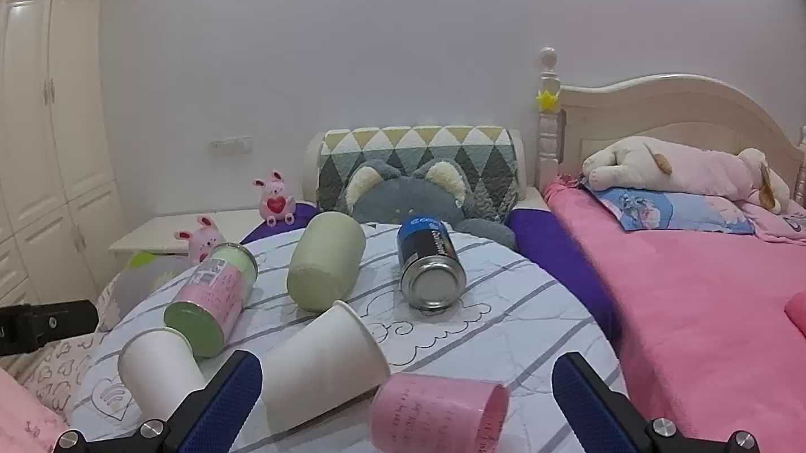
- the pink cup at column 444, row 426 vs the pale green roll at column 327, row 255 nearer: The pink cup
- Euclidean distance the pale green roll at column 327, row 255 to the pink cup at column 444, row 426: 22.5 centimeters
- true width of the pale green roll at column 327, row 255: 7.2 centimeters
